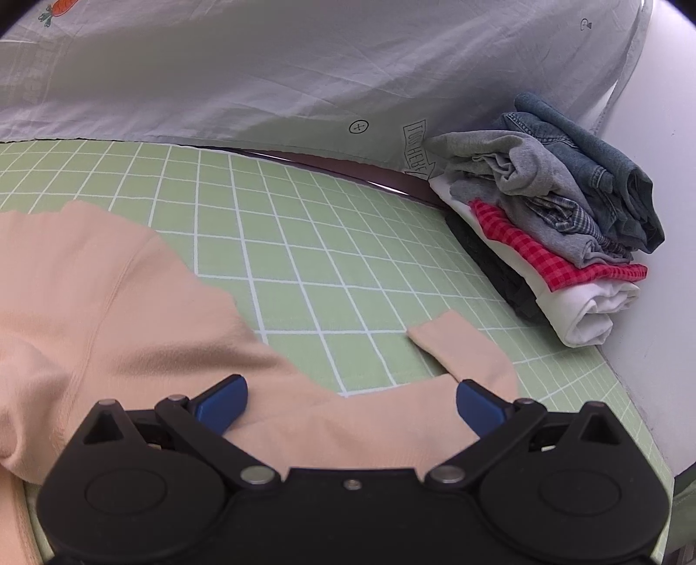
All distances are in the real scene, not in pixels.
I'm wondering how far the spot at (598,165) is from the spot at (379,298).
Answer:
0.298 m
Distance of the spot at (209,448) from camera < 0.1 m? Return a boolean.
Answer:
true
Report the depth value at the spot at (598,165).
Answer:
0.267 m
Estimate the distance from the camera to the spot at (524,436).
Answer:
0.068 m
